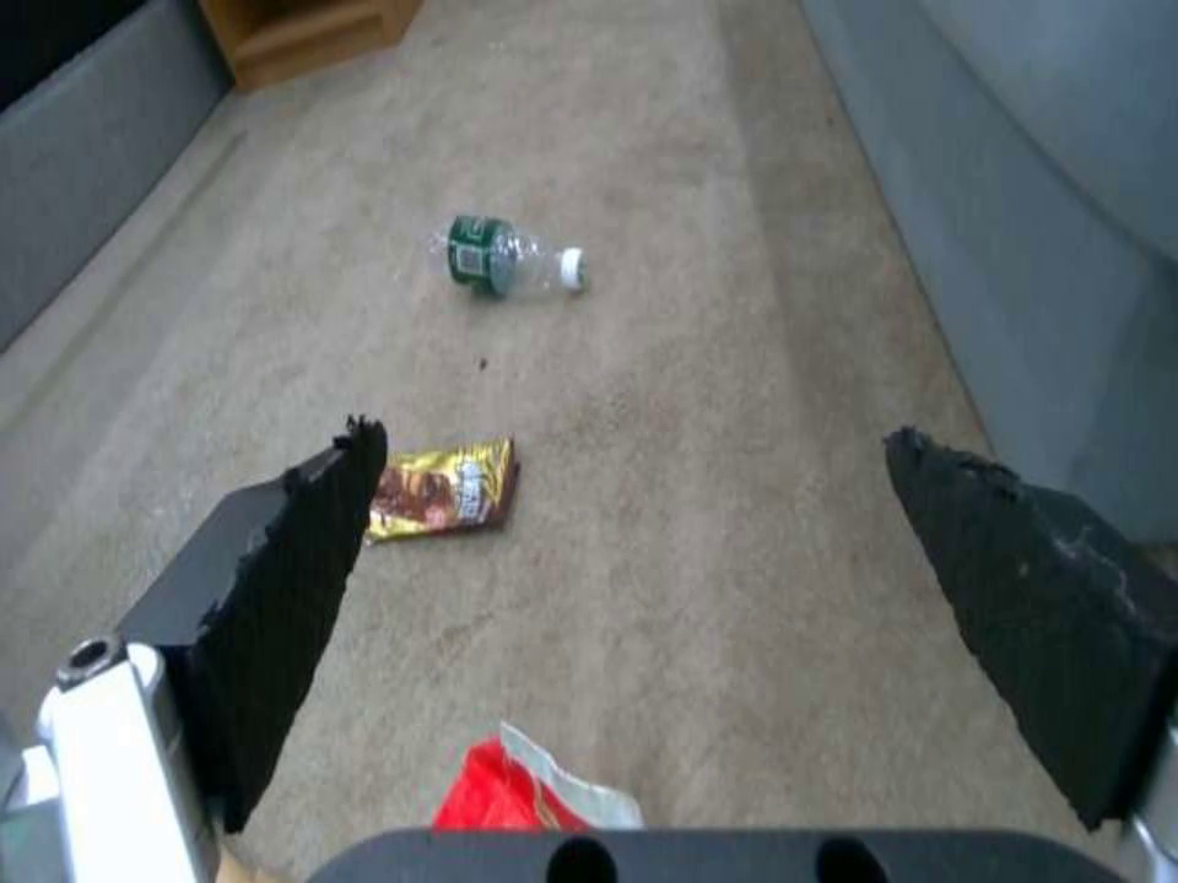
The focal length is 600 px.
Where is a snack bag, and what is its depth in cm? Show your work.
Position in the image: (436, 492)
Edge pixels: (436, 451), (446, 530)
Size in the image = √((446 - 436)² + (530 - 451)²) = 80 px
True size ≈ 7.1 cm
Distance from the camera = focal length × true size / size in the image = 600 × 7.1 / 80 = 53.2 cm
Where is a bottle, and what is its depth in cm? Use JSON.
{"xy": [497, 259], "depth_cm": 63.7}
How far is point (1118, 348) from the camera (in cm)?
28.1
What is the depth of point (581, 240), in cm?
70.2
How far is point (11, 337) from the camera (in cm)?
92.3
